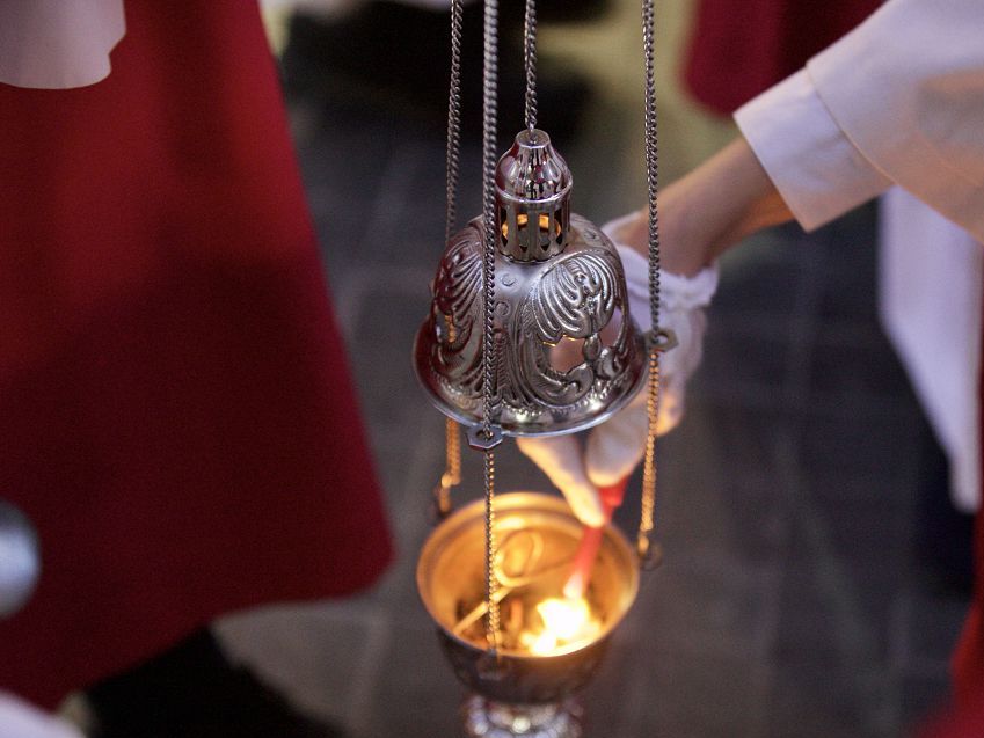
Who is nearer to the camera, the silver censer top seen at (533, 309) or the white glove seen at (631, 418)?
The silver censer top

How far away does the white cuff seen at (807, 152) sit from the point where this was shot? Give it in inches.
~44.8 inches

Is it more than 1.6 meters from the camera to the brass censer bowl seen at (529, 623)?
No

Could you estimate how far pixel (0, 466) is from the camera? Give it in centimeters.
~133.7 centimeters

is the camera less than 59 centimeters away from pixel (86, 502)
No

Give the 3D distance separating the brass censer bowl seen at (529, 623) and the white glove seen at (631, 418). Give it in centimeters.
~11.7 centimeters

